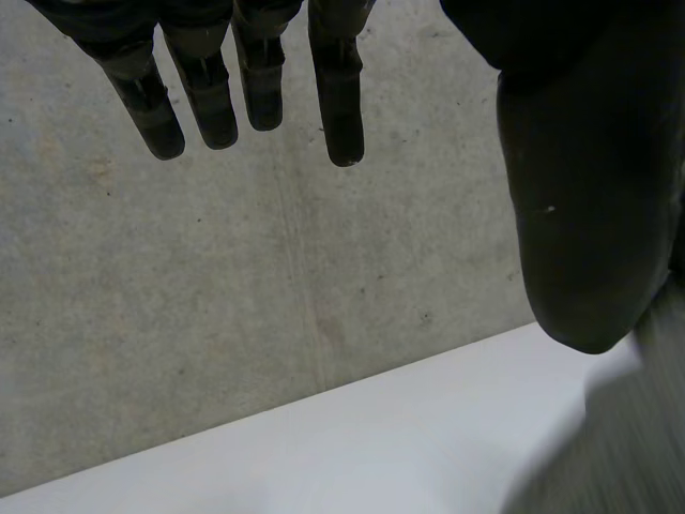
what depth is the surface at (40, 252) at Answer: 557 mm
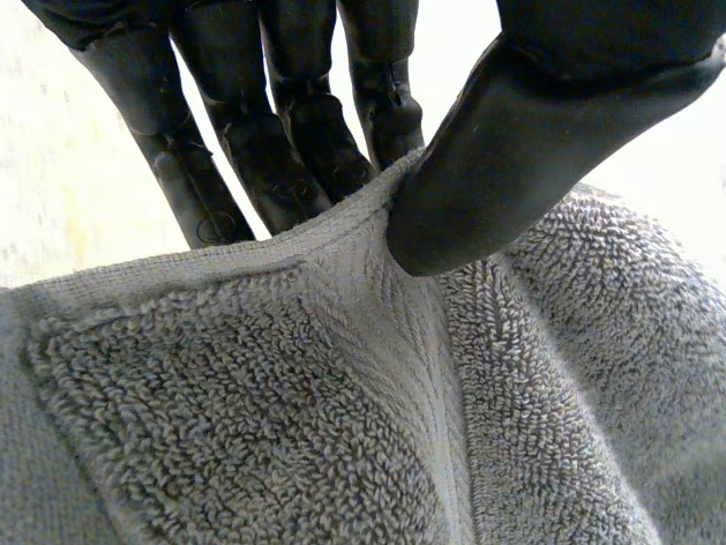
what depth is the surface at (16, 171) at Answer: 539 mm
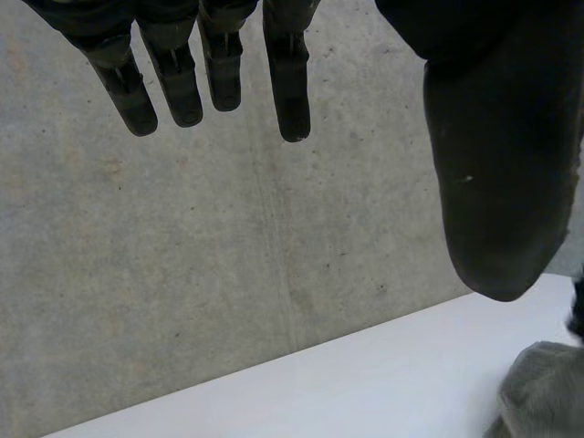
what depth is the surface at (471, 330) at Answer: 670 mm
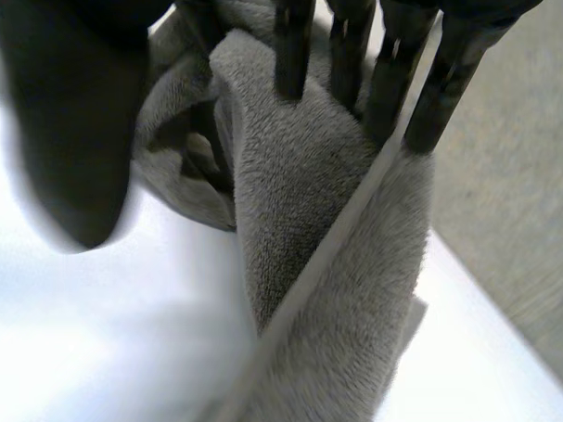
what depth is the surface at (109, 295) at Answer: 348 mm
